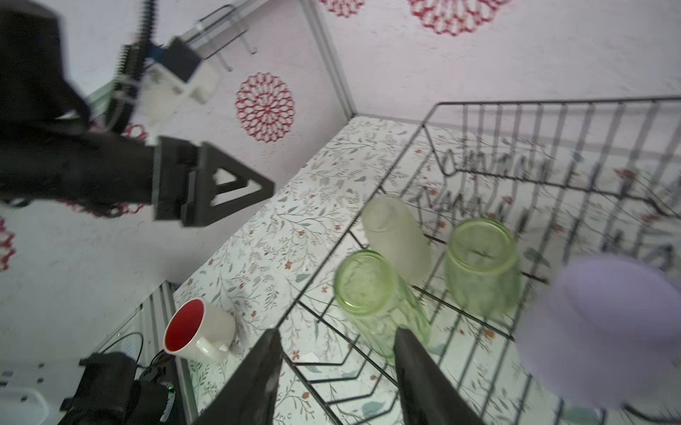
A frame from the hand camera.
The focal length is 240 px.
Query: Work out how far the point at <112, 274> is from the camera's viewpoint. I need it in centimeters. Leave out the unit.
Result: 56.5
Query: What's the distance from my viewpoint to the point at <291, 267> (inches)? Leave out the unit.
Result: 19.2
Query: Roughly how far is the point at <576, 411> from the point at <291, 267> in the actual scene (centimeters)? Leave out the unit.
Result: 42.2
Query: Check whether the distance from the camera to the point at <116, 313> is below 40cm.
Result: No
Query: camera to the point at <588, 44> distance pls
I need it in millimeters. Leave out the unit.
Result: 341
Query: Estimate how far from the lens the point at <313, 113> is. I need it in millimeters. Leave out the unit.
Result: 759
